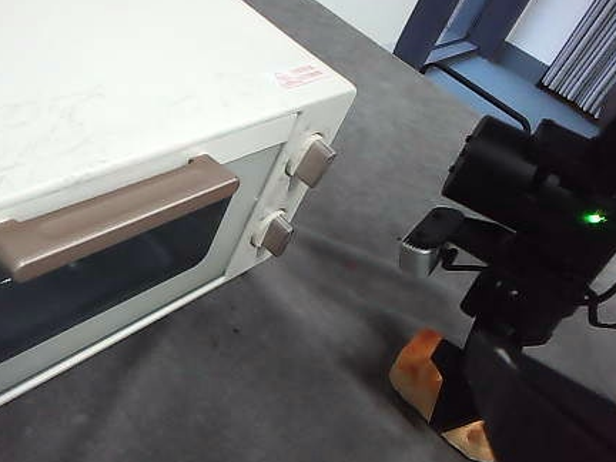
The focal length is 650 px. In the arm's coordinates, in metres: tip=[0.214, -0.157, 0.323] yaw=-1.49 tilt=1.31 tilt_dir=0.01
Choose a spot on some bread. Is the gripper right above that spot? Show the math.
Bread: pixel (419, 371)
Spot straight below the gripper: below the image
Error right in the image ≈ 0.218 m
Error up in the image ≈ 0.246 m
Image right, in the arm's axes = (cos(yaw), sin(yaw)) = (cos(-1.49), sin(-1.49)) = (0.081, -0.997)
Image up, in the arm's axes = (-sin(yaw), cos(yaw)) = (0.997, 0.081)
Move = error right × image right + error up × image up = 0.218 × (0.081, -0.997) + 0.246 × (0.997, 0.081) = (0.263, -0.197) m
New position = tip + move = (0.214, -0.157) + (0.263, -0.197) = (0.477, -0.354) m
Length of the move = √(0.263² + (-0.197)²) = 0.329 m
Lined up (within 0.02 m)? 0.329 ≥ 0.02, so no
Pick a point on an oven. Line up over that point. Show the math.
Oven: pixel (22, 99)
Spot straight below the gripper: below the image
Error right in the image ≈ -0.087 m
Error up in the image ≈ 0.209 m
Image right, in the arm's axes = (cos(yaw), sin(yaw)) = (cos(-1.49), sin(-1.49)) = (0.081, -0.997)
Image up, in the arm's axes = (-sin(yaw), cos(yaw)) = (0.997, 0.081)
Move = error right × image right + error up × image up = -0.087 × (0.081, -0.997) + 0.209 × (0.997, 0.081) = (0.201, 0.104) m
New position = tip + move = (0.214, -0.157) + (0.201, 0.104) = (0.415, -0.053) m
Length of the move = √(0.201² + 0.104²) = 0.226 m
Lined up before the move (within 0.02 m)? 0.226 ≥ 0.02, so no
